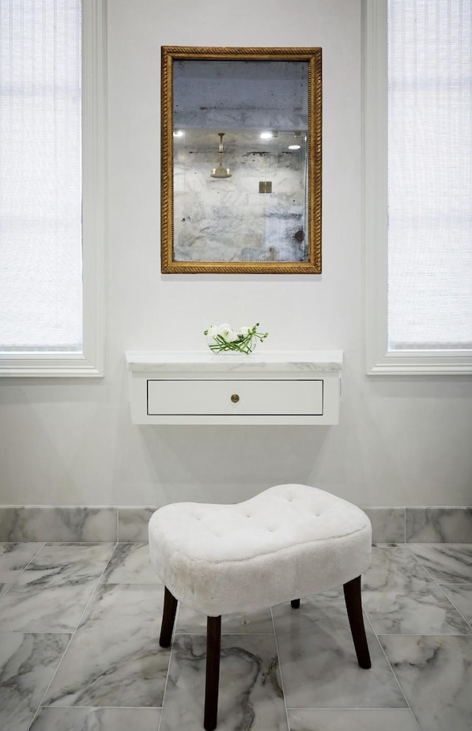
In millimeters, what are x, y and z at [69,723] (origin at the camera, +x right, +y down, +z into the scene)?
(-398, 857, 1209)

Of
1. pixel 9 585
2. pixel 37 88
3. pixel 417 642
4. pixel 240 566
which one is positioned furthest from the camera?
pixel 37 88

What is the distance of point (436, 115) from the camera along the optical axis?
2290 millimetres

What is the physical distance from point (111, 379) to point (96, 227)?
0.68 m

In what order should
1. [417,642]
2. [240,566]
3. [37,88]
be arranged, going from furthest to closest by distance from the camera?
[37,88], [417,642], [240,566]

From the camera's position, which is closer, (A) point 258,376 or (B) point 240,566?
(B) point 240,566

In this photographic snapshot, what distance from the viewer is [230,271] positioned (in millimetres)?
2259

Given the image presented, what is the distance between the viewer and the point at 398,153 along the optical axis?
2.29 meters

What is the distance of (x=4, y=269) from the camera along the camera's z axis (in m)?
2.26

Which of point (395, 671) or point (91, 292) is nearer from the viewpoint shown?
point (395, 671)

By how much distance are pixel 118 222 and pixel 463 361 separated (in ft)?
5.49

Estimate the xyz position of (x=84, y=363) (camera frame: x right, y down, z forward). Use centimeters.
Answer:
(-68, -1, 227)

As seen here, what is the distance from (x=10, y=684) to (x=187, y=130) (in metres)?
2.11

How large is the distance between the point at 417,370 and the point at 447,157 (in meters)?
0.96

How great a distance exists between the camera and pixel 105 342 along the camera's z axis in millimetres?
2286

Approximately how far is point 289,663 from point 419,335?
4.91 feet

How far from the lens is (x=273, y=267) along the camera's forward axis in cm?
226

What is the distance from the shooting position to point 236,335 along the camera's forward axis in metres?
2.16

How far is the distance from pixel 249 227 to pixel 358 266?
1.70 feet

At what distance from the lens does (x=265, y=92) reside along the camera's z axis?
2.24 metres

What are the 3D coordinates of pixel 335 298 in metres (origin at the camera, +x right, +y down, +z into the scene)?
(0.45, -0.30, 2.30)

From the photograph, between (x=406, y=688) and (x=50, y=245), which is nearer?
(x=406, y=688)

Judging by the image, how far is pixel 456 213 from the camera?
2306 millimetres
